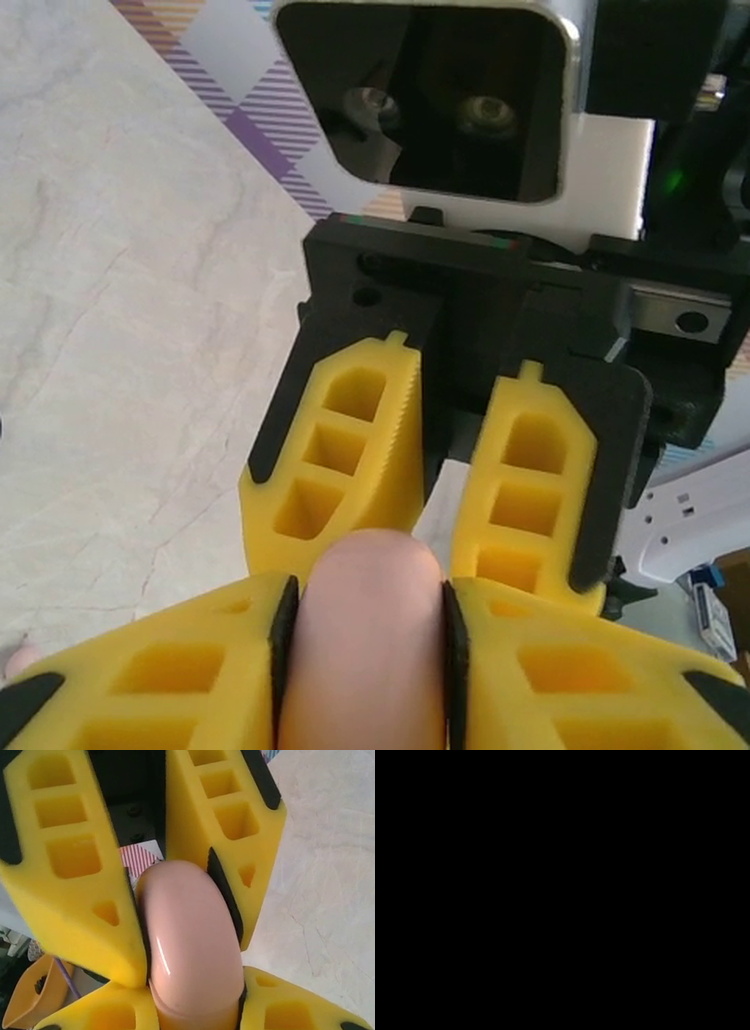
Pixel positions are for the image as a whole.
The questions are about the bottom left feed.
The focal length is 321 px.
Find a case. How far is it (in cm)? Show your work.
Pixel: (190, 948)
Edges: (148, 961), (240, 948)
Size in pixels = sqrt((240 - 148)^2 + (961 - 948)^2) = 93 px
Real size ≈ 2.0 cm
Distance from the camera = focal length * real size / size in pixels = 321 * 2.0 / 93 = 6.9 cm
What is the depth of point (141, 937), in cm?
6.7
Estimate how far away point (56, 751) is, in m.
0.080
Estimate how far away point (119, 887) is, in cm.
6.9
